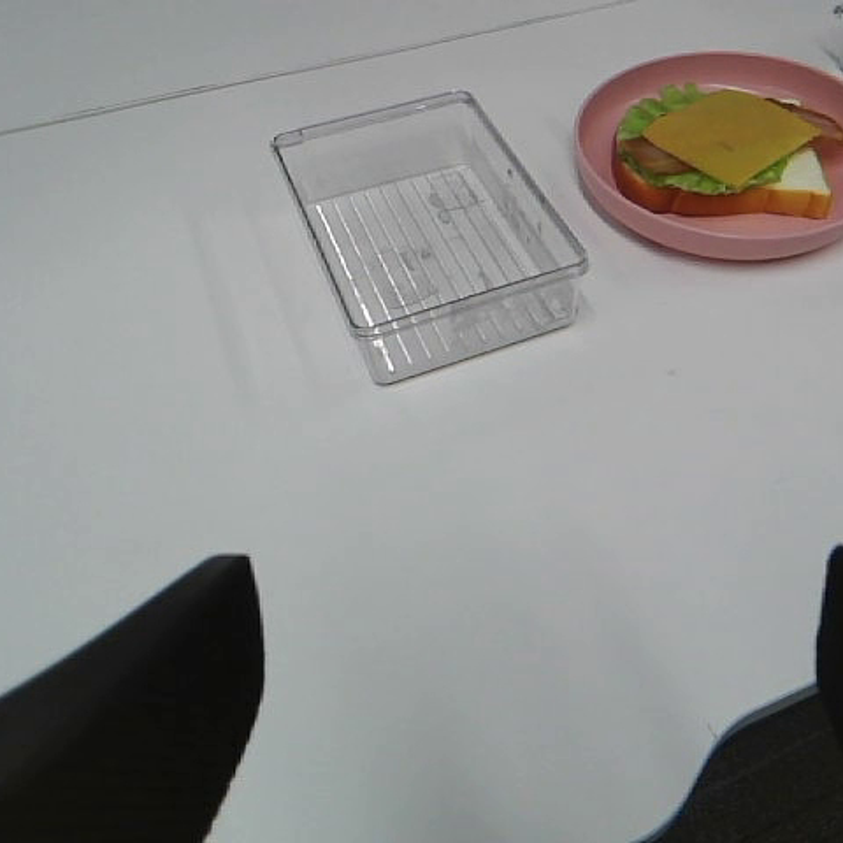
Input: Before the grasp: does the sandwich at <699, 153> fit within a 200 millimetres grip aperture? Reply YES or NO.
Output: YES
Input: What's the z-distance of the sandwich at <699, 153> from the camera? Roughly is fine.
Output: The distance between the lens and the sandwich at <699, 153> is 22 inches.
